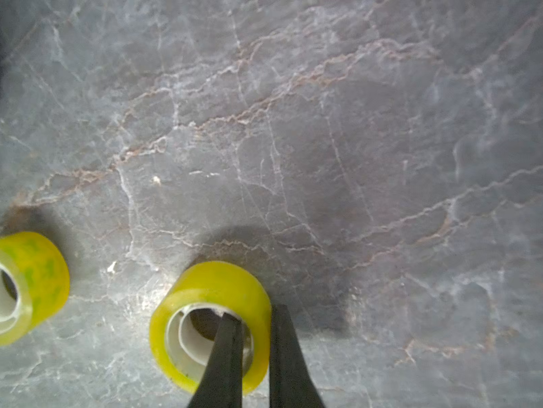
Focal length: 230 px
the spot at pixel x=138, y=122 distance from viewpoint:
95 mm
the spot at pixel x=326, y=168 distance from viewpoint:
94 mm
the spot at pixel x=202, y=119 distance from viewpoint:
94 mm
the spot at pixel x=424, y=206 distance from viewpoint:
95 mm
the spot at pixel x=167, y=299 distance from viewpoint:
80 mm
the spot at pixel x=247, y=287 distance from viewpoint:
87 mm
